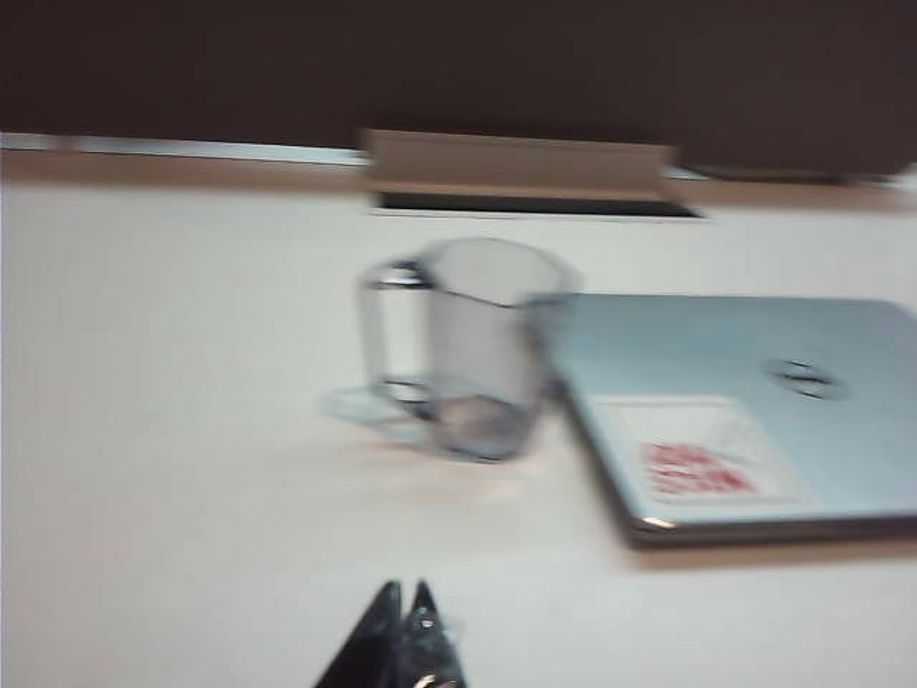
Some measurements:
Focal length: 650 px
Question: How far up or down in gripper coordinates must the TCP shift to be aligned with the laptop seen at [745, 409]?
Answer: 14.3 cm down

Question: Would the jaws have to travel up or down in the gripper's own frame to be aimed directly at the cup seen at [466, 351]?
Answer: down

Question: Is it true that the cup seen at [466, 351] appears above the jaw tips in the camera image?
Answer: yes

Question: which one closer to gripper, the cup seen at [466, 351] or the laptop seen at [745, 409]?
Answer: cup

